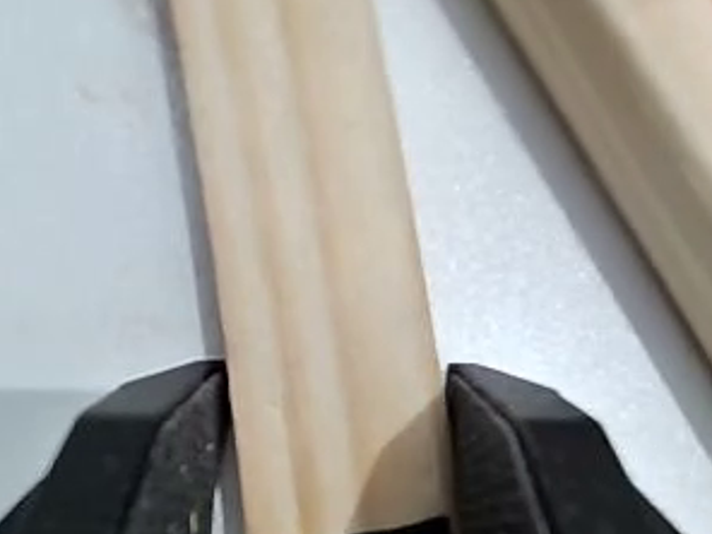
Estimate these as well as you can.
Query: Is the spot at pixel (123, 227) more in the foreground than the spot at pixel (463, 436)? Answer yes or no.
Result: No
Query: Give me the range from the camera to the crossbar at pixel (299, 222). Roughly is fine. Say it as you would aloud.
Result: Ten centimetres
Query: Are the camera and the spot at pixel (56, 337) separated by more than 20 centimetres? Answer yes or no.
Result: No
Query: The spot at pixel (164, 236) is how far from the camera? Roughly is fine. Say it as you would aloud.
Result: Eleven centimetres
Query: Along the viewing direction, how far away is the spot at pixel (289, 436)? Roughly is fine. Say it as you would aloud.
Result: Nine centimetres
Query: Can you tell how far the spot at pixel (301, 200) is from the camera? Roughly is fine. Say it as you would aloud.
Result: Ten centimetres
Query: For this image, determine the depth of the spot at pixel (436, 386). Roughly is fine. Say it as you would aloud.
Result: Ten centimetres
